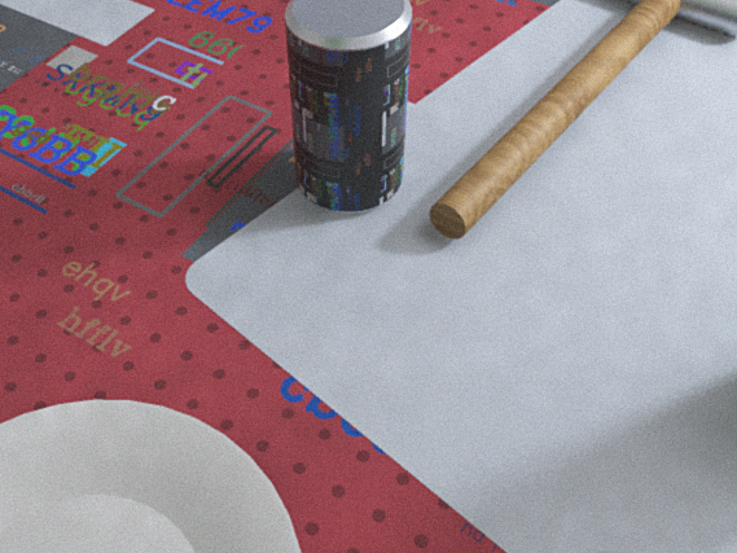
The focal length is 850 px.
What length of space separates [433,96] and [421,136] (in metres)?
0.043

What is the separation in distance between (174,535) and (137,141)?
283mm

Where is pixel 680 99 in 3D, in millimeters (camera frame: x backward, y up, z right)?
(-587, 118, 206)

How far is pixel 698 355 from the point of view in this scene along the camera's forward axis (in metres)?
0.450

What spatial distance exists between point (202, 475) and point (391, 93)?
0.220 meters

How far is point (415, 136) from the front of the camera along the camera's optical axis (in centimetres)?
56.1

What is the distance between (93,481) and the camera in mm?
388

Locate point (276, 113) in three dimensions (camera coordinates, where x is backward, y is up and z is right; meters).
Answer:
(-0.577, 0.111, -0.063)

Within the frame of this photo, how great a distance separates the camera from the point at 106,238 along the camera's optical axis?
0.499 meters

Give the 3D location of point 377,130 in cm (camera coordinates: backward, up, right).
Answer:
(-46.6, 8.0, 0.5)

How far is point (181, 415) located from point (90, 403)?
1.82 inches

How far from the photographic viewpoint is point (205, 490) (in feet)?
1.250

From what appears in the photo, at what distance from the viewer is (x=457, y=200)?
1.594 feet

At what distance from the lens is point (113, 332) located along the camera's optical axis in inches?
17.84

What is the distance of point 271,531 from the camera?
36.4 centimetres

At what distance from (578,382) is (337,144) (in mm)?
178

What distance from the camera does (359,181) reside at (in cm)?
49.0
